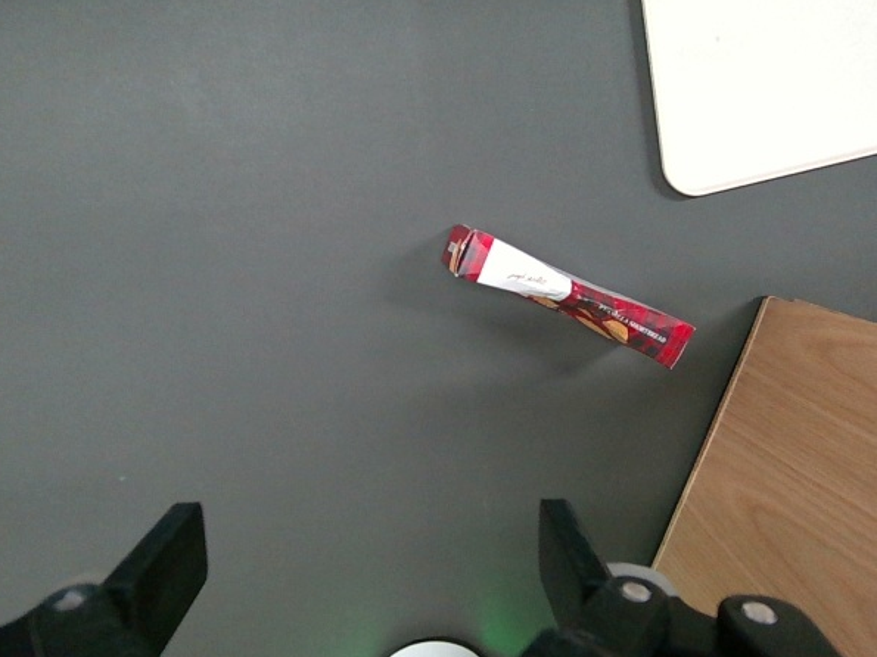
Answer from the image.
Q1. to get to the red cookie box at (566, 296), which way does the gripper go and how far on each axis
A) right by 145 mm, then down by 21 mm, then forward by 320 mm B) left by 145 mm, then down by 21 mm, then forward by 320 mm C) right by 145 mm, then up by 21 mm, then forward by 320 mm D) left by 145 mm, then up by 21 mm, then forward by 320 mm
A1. C

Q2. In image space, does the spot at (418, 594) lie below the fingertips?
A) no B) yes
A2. B

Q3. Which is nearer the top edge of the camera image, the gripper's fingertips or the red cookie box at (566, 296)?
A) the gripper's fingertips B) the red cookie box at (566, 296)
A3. B

